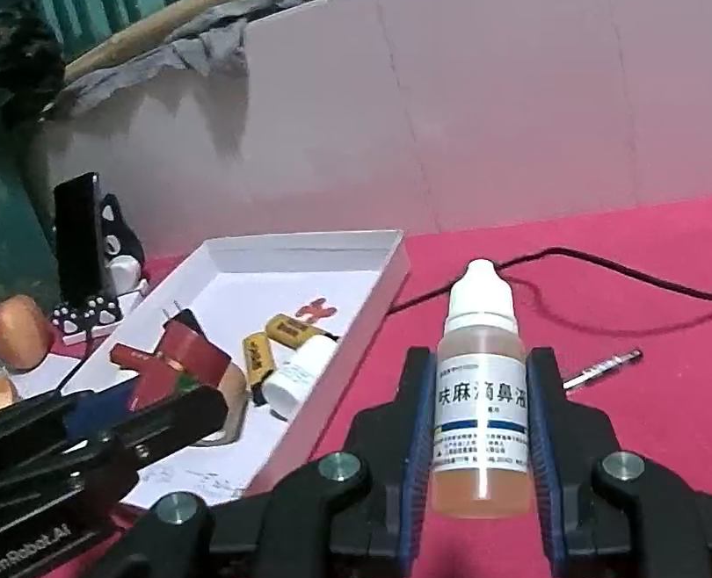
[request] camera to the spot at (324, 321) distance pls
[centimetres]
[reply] About 47 cm.
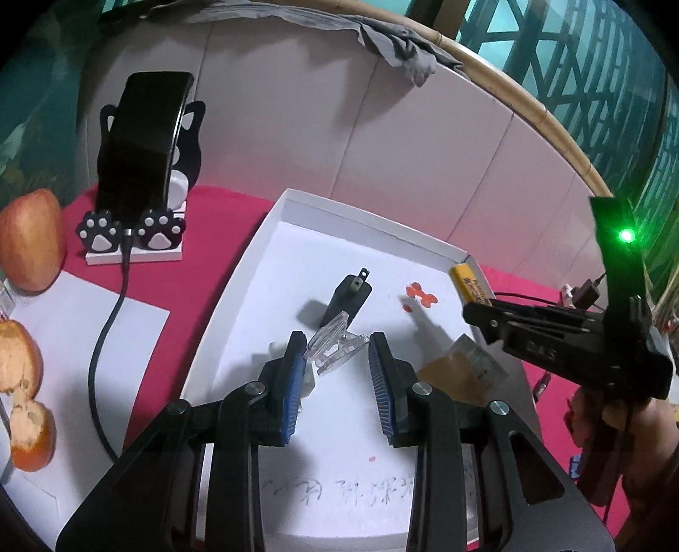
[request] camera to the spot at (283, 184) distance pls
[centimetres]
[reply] About 31 cm.
